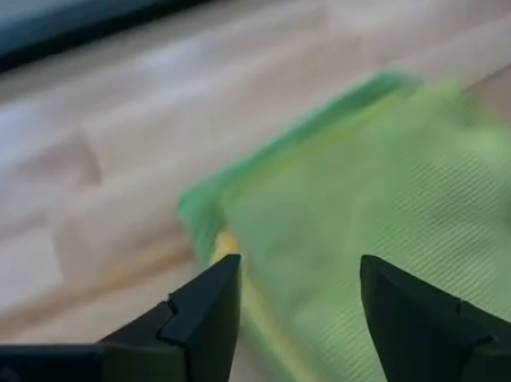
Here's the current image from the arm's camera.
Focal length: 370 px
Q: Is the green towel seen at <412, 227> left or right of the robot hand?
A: Right.
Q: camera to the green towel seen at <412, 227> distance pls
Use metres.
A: Approx. 0.152 metres.
